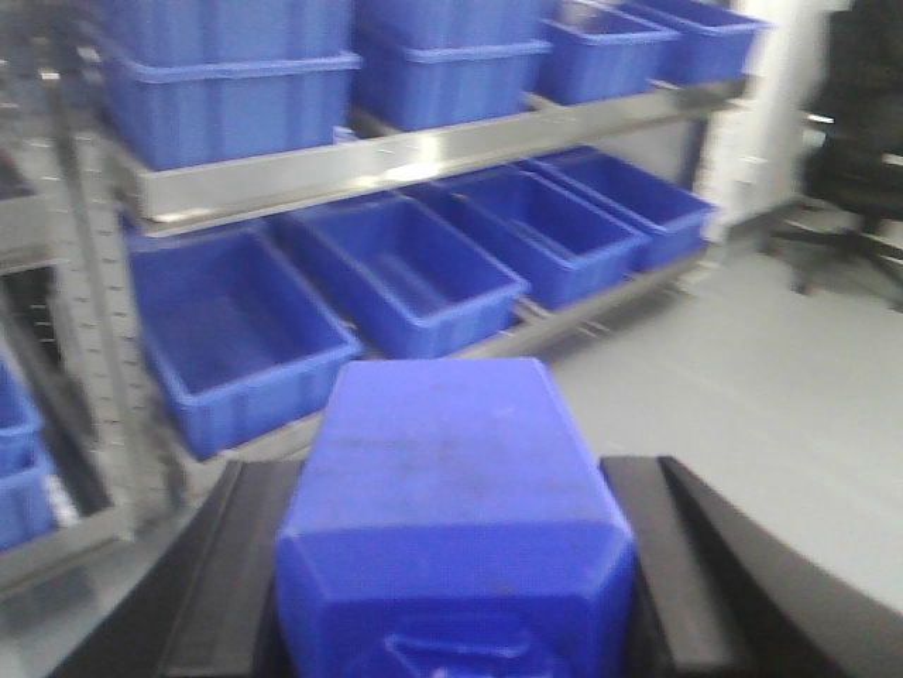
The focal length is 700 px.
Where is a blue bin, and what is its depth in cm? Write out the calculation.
Location: (456, 540)
Endpoints: (285, 518), (622, 518)
Apparent size = 622 - 285 = 337 px
Actual size ≈ 4.0 cm
Depth = focal length * actual size / apparent size = 700 * 4.0 / 337 = 8.3 cm
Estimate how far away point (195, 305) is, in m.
1.665
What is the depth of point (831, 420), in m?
2.110
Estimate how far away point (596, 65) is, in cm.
150.0
